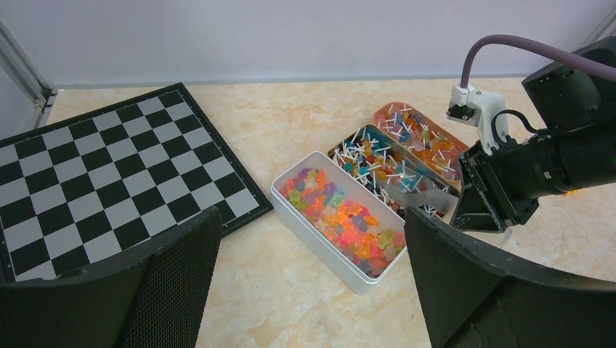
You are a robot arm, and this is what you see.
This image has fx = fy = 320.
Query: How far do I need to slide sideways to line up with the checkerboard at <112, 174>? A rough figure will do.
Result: left: 29 cm
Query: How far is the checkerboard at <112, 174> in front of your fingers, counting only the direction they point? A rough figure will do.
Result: 21 cm
